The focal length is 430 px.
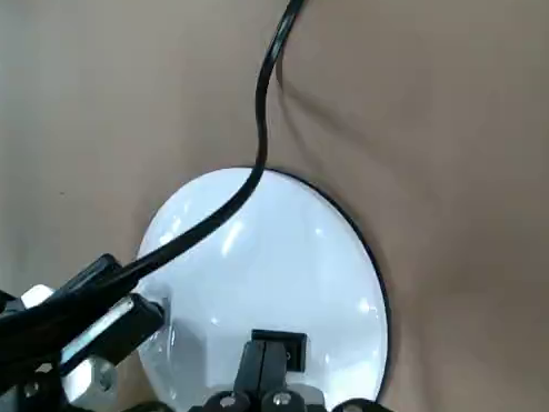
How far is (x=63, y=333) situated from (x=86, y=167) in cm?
15.0

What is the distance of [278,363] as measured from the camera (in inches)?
5.22

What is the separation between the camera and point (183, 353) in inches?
8.36

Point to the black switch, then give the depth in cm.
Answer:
(296, 349), 17.6 cm

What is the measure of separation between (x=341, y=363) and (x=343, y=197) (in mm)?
68

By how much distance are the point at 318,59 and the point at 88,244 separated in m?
0.183

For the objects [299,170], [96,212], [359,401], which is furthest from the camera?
[96,212]

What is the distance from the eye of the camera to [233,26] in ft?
0.697

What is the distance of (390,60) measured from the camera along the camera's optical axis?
17.0 centimetres

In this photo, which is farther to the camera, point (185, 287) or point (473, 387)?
point (185, 287)

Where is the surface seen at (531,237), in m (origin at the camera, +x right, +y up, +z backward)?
(0.088, -0.011, -0.143)

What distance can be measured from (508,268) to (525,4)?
0.300 feet

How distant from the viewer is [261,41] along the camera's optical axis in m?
0.204

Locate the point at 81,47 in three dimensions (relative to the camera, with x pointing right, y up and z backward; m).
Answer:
(-0.122, 0.101, -0.278)

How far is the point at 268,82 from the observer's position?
7.92 inches

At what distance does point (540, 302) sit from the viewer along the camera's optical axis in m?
0.141

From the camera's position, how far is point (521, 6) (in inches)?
5.71

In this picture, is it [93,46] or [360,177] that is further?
[93,46]
